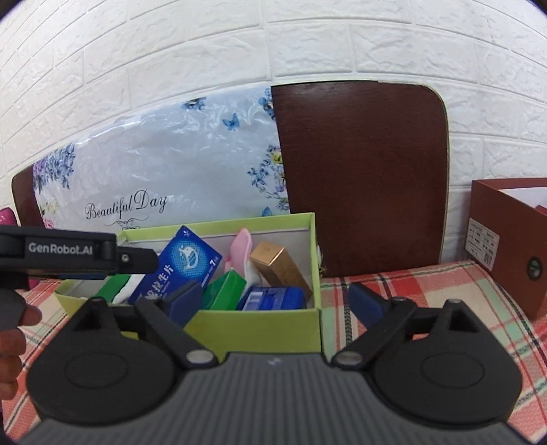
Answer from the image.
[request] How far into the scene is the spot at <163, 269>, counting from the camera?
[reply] 218 mm
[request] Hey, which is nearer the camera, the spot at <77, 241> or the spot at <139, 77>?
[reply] The spot at <77, 241>
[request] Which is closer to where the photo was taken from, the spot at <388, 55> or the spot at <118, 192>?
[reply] The spot at <388, 55>
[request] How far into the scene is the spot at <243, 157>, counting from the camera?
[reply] 286 mm
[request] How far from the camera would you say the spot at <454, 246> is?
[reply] 325 mm
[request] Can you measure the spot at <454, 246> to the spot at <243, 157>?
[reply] 342 mm
